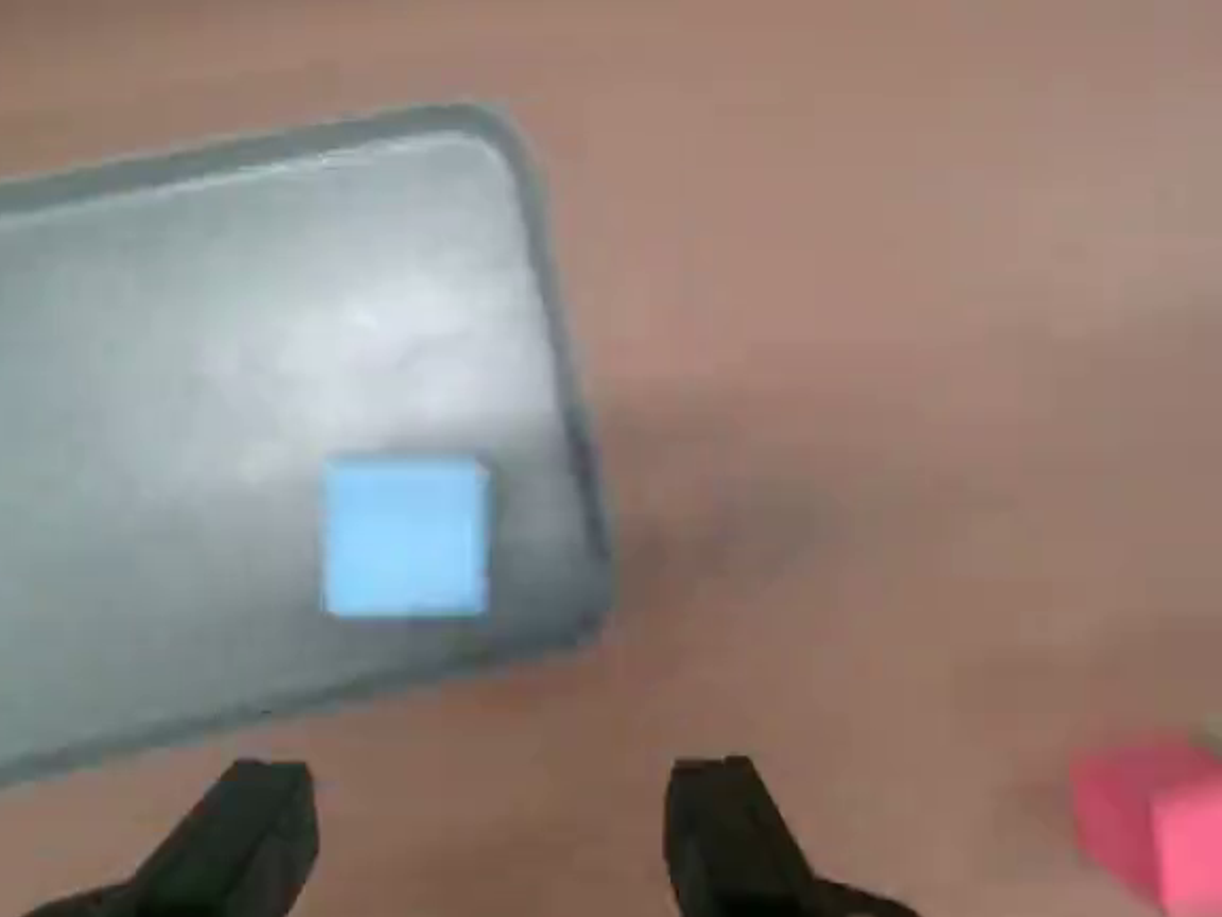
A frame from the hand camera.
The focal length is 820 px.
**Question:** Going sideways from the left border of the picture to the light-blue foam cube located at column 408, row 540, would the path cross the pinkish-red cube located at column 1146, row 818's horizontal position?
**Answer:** no

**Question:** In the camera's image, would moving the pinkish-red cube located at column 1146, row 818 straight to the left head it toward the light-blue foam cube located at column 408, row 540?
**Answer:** yes

